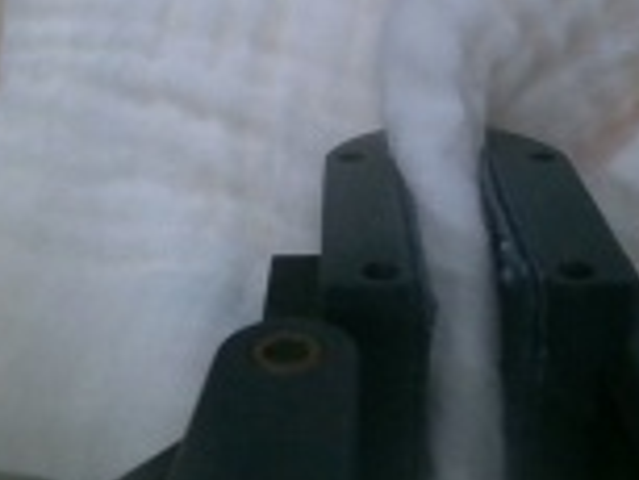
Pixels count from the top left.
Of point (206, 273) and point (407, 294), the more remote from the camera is point (206, 273).
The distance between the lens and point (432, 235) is three inches.
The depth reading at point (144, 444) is four inches.
